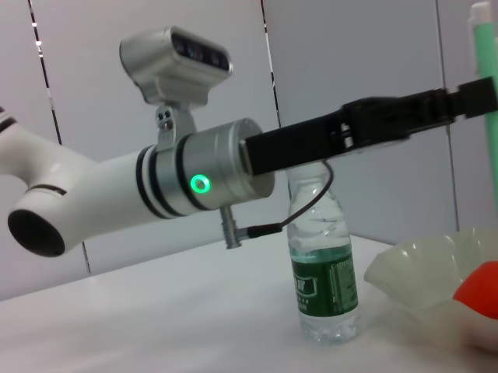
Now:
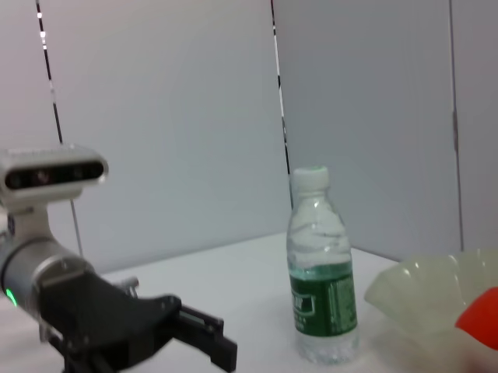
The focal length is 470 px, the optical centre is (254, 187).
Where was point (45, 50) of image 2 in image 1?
[41, 58]
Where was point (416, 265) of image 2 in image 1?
[414, 246]
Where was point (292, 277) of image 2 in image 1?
[294, 262]
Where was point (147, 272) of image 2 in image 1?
[151, 268]
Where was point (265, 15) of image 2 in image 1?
[256, 13]
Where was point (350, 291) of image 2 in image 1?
[350, 272]
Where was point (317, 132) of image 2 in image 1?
hidden
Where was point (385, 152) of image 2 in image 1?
hidden
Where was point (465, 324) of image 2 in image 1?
[463, 296]
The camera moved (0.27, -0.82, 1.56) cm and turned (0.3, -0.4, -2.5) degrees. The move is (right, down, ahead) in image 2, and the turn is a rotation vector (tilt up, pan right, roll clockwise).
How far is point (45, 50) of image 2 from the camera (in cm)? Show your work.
In image 1: (41, 58)
Lens distortion: small
With the camera's turn undone = (41, 58) rotated by (-0.3, 0.4, 2.5) degrees = (51, 52)
Shift in x = 51 - 45 = 6 px, too small to triangulate
Depth ≈ 74.7 cm
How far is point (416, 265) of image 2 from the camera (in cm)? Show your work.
In image 1: (414, 246)
Lens distortion: small
With the camera's turn undone = (414, 246) rotated by (-0.3, 0.4, 2.5) degrees = (415, 256)
Shift in y = 256 - 265 = -9 px, too small to triangulate
Depth ≈ 51.1 cm
